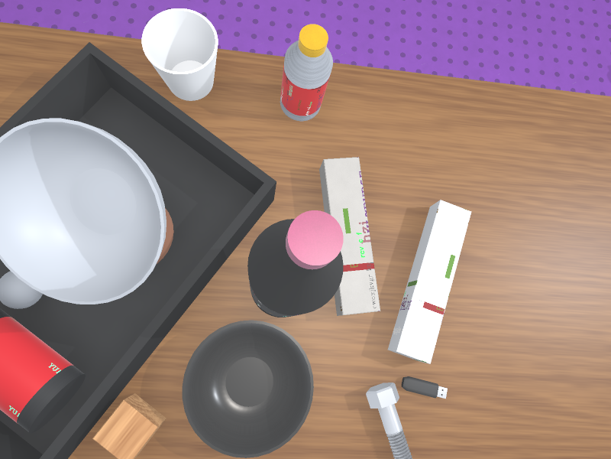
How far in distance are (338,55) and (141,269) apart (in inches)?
51.32

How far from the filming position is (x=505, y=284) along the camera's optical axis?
0.556 metres

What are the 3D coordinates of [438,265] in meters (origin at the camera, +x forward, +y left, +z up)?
(0.515, -0.157, -0.043)

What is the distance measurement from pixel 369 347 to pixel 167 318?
0.236 m

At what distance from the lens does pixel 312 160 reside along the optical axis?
562mm

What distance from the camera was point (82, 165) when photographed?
0.435m

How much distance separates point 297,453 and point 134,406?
185 millimetres

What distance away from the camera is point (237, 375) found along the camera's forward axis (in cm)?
49.3

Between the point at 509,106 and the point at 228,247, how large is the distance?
1.443ft

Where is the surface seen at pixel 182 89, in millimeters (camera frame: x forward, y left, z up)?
(524, 148, 168)

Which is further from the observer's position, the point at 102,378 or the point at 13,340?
the point at 102,378

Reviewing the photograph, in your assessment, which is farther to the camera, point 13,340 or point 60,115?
point 60,115

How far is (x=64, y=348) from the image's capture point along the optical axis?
0.480 m

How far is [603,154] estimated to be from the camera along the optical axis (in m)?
0.613

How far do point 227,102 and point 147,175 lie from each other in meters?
0.227

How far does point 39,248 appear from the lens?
43.8cm

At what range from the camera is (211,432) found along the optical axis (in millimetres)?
453

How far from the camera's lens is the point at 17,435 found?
17.95 inches

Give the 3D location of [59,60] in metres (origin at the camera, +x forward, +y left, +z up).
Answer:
(0.552, 0.312, 0.215)

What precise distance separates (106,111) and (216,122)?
0.443 feet
